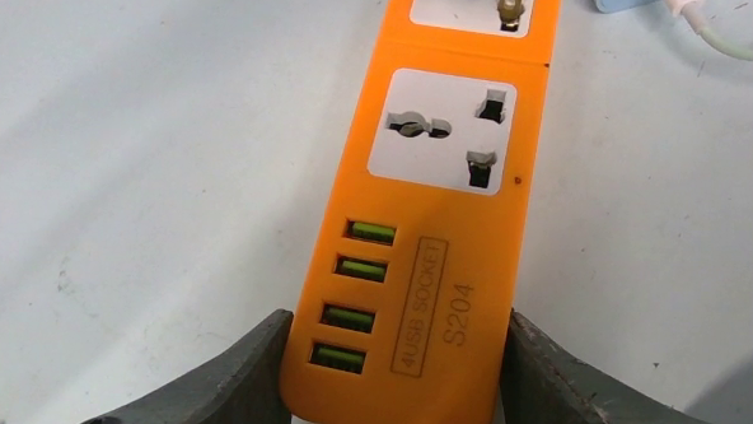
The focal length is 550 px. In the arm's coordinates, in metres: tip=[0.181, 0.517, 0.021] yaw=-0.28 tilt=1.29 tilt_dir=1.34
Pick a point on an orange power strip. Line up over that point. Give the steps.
Orange power strip: at (389, 374)
Going straight down, the gripper lands at: (398, 326)
Gap right in the image ≈ 0.001 m
Gap up in the image ≈ -0.018 m
Image right, in the arm's axes = (cos(yaw), sin(yaw)) = (cos(-0.28), sin(-0.28)) = (0.961, -0.276)
Image up, in the arm's axes = (-sin(yaw), cos(yaw)) = (0.276, 0.961)
Move = gap right × image right + gap up × image up = 0.001 × (0.961, -0.276) + (-0.018) × (0.276, 0.961) = (-0.004, -0.018) m
New position = tip + move = (0.181, 0.517) + (-0.004, -0.018) = (0.177, 0.499) m
Distance to move = √((-0.004)² + (-0.018)²) = 0.018 m
Lined up before moving (within 0.02 m)? 0.018 < 0.02, so yes
